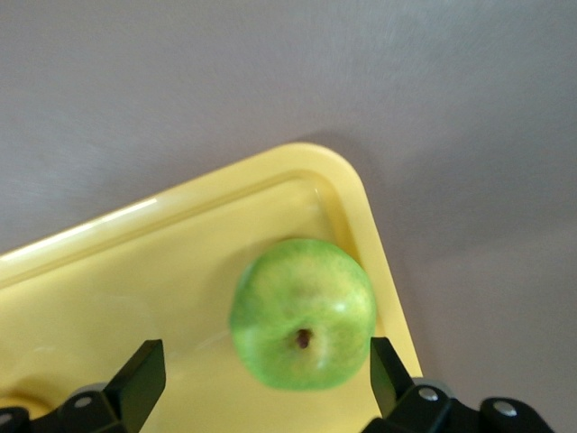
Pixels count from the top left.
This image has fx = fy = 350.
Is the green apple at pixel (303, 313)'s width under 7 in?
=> Yep.
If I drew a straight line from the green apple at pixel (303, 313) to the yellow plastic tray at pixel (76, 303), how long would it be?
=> Around 5.9 in.
